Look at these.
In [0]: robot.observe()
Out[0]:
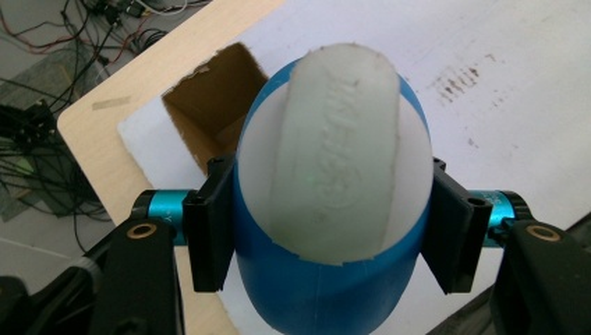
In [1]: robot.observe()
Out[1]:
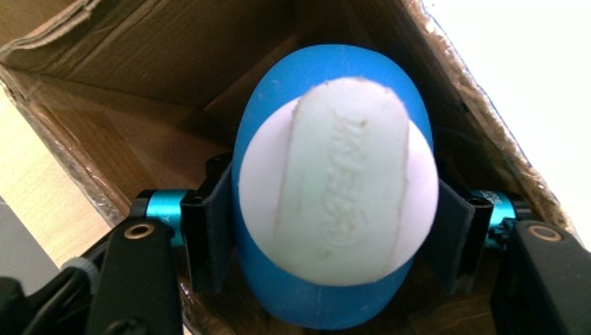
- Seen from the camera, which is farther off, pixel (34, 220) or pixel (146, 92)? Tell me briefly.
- Looks like pixel (34, 220).
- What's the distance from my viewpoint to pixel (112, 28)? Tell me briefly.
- Around 8.8 cm.
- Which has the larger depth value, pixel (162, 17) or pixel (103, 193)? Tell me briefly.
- The more distant is pixel (162, 17).
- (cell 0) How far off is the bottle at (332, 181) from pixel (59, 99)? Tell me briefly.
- That's roughly 157.1 cm.
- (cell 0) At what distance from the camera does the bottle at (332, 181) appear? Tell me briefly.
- I'd say 6.4 cm.
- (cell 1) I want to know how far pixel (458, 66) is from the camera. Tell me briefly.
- 7.4 cm.
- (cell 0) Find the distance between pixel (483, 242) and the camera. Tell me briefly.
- I'd say 7.9 cm.
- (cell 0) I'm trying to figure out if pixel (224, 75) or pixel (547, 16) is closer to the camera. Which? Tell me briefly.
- Pixel (224, 75) is the nearer one.
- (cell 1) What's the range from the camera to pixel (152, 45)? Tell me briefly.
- Somewhere near 11.1 cm.
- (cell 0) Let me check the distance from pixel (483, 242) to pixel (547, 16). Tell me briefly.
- Around 53.3 cm.
